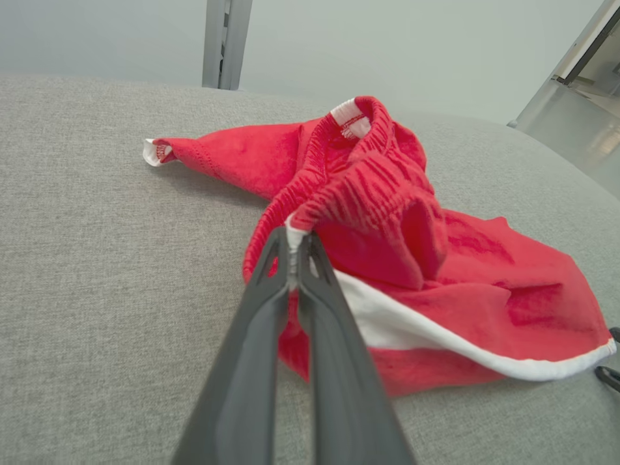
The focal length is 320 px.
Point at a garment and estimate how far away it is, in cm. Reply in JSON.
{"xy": [473, 303], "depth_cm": 15.7}
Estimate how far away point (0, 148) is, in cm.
20.8
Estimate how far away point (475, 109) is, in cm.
93.8
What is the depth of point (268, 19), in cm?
59.0
